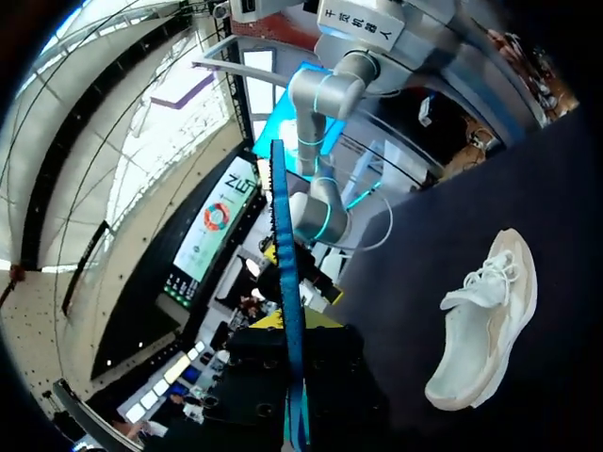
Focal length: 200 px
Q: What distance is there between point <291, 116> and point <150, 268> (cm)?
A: Approximately 612.1 centimeters
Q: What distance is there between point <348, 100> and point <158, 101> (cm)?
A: Approximately 237.2 centimeters
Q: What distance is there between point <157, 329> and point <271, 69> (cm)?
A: Approximately 868.1 centimeters
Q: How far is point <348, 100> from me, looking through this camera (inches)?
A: Approximately 15.6 inches
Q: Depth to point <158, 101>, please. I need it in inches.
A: Approximately 58.8 inches
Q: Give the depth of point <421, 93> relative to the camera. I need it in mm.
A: Approximately 1546 millimeters
